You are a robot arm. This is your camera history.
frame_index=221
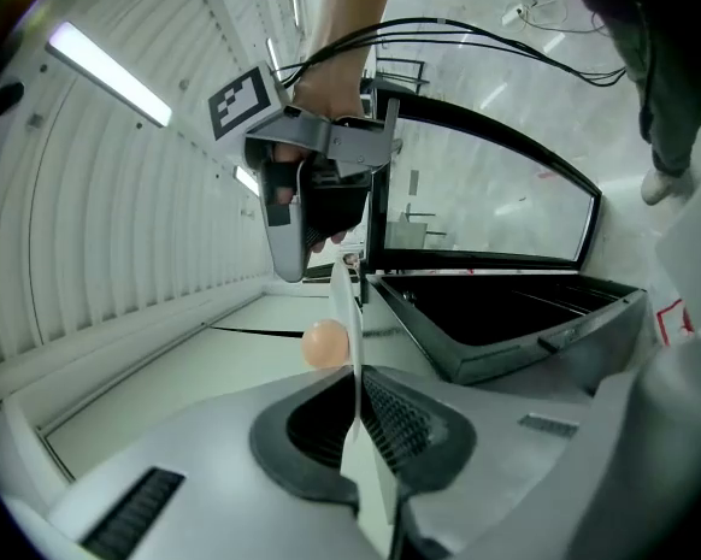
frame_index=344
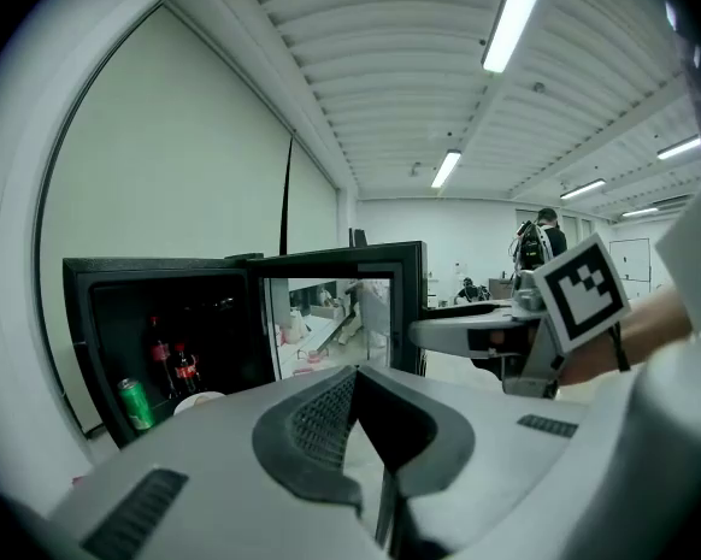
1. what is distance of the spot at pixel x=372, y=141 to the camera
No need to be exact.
about 239 cm
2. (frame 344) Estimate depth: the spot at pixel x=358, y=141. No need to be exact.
about 240 cm
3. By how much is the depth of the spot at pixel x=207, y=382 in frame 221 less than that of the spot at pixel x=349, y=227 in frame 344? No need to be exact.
276 cm
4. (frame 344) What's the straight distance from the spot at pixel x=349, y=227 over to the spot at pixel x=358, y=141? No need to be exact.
about 164 cm
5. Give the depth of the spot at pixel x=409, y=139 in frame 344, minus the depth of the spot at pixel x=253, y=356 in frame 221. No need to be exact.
98 cm
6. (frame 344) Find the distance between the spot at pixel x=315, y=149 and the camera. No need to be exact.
about 213 cm
